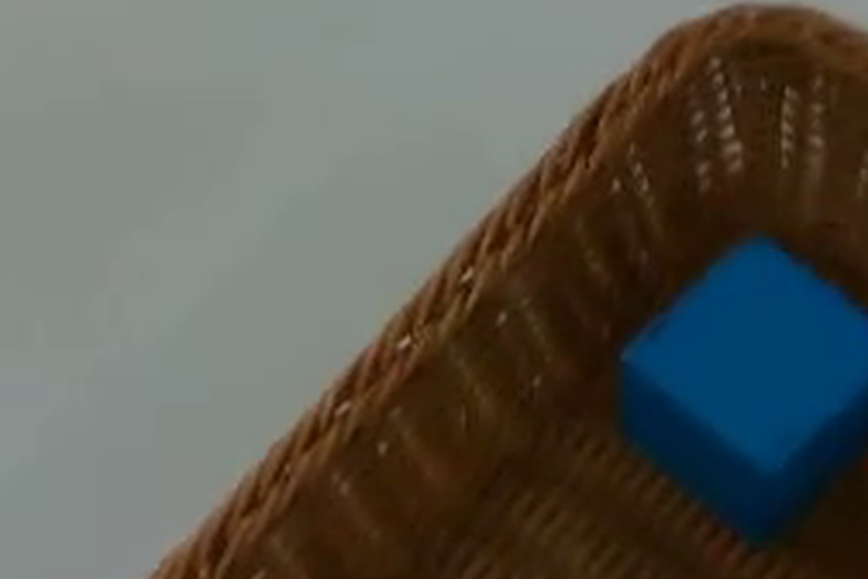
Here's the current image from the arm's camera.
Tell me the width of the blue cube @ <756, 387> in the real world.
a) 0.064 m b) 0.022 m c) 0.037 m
a)
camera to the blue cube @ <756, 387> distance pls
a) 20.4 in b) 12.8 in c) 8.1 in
a)
